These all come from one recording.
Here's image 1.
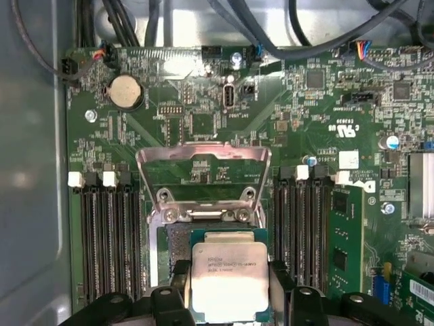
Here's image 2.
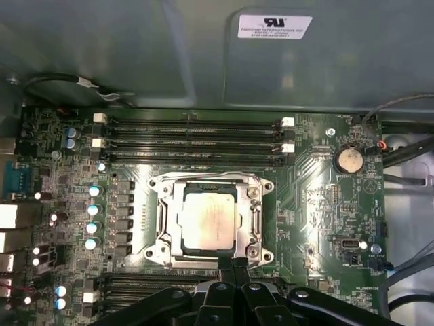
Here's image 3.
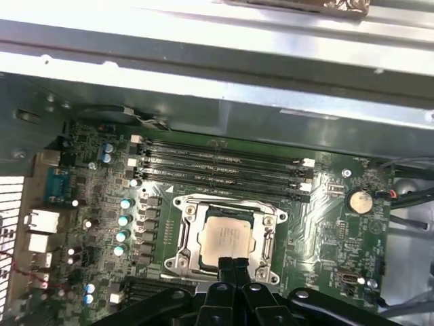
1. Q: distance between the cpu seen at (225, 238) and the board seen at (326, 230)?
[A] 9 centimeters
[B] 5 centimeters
[A] 9 centimeters
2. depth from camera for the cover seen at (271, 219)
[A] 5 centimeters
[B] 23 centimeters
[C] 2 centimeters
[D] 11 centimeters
[B] 23 centimeters
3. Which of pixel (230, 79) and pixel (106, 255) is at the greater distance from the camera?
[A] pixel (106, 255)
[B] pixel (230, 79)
[A] pixel (106, 255)
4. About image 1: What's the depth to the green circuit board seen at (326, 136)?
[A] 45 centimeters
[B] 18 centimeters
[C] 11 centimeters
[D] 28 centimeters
[B] 18 centimeters
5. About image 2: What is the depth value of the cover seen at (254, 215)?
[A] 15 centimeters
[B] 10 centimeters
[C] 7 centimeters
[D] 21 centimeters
[D] 21 centimeters
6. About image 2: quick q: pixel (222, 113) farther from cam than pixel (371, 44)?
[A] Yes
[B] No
[A] Yes
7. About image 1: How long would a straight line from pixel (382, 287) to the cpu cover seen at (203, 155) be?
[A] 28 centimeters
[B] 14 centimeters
[B] 14 centimeters
